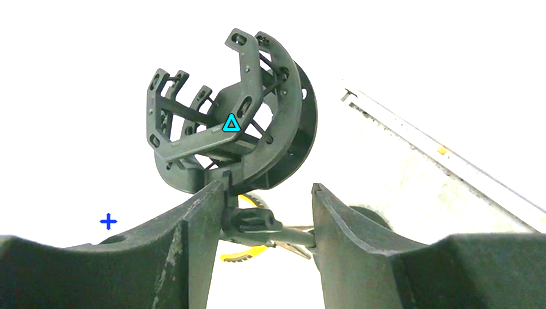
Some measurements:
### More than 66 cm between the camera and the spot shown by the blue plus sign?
No.

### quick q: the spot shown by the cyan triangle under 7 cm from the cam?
No.

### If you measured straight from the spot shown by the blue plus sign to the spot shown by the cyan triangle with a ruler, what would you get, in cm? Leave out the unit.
33.5

